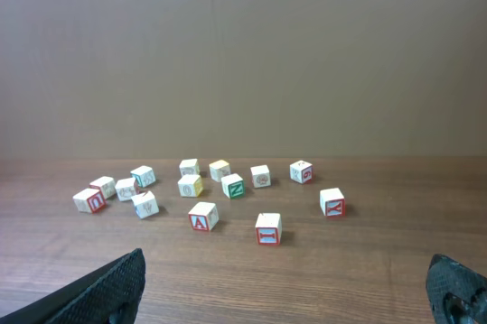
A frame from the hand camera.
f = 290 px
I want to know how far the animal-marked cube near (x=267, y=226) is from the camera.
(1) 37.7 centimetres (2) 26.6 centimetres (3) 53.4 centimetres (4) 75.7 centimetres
(1) 37.7 centimetres

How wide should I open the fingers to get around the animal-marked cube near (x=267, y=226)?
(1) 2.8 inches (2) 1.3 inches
(2) 1.3 inches

